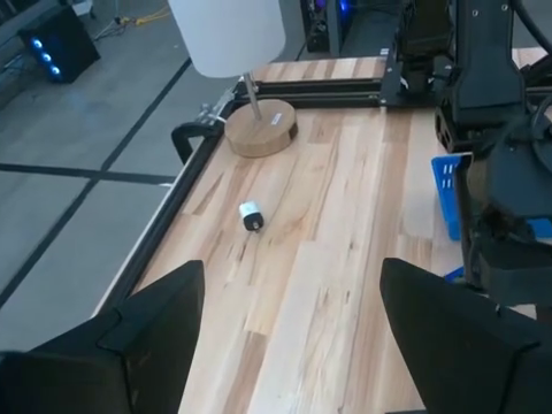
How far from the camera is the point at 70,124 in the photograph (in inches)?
114.70

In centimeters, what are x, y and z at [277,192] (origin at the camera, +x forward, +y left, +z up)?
(62.8, -0.2, 2.4)

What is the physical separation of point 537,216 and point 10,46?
449.2cm

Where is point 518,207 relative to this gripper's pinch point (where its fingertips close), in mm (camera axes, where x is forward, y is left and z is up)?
(180, -179, 20)

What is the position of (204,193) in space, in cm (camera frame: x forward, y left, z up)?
(66.4, 12.9, 2.4)

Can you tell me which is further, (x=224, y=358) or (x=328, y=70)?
(x=328, y=70)

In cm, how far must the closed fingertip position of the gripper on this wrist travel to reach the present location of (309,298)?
39.0

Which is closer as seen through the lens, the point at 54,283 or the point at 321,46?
the point at 54,283

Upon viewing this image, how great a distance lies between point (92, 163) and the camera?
246.4 cm

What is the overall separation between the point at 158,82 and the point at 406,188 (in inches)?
116.48

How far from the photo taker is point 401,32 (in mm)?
595

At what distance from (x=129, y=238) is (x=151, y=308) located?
1982mm

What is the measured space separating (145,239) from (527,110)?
0.530 m

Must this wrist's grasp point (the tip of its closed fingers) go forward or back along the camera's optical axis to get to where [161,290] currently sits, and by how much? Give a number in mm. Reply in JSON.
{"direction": "back", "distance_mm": 28}

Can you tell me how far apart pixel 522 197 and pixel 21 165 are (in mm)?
3158

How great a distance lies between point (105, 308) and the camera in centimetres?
52.4

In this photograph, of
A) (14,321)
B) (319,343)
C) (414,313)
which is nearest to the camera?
(414,313)

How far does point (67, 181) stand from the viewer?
239.2 centimetres

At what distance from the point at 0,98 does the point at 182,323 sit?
4416 millimetres

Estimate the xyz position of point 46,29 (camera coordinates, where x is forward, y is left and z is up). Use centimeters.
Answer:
(326.2, 206.2, 159.7)

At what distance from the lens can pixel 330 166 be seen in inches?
25.36

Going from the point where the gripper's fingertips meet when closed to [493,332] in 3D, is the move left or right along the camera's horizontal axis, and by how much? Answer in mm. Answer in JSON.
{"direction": "right", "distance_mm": 31}

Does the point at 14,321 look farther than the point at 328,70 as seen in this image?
Yes

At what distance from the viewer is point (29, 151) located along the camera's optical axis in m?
2.769

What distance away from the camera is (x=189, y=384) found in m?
0.441

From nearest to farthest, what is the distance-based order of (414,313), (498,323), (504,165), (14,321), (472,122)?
1. (498,323)
2. (414,313)
3. (504,165)
4. (472,122)
5. (14,321)

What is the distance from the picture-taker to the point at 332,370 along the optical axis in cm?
41.9
